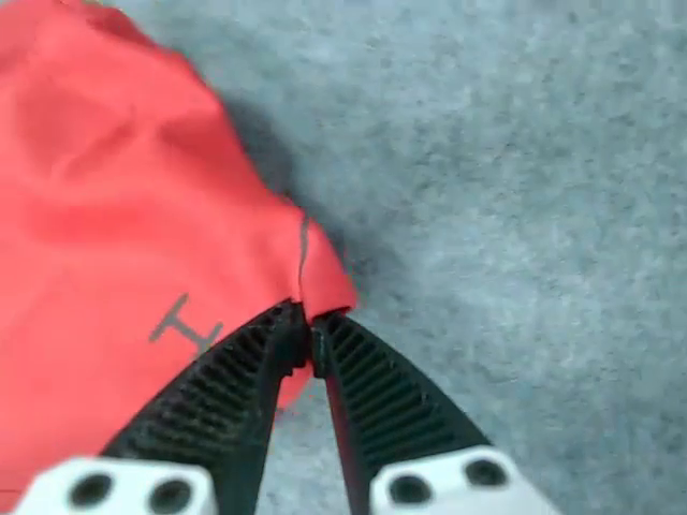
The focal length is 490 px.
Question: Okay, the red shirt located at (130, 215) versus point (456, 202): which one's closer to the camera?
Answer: The red shirt located at (130, 215).

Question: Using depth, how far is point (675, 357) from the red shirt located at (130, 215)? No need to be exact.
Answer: 21 centimetres.

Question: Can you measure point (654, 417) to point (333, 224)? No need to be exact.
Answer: 15 centimetres.

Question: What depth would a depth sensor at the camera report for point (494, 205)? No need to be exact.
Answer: 19 centimetres.

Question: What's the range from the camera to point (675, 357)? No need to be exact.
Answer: 19 centimetres.

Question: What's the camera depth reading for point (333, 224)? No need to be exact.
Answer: 19 centimetres.

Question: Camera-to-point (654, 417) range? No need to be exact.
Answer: 20 centimetres.

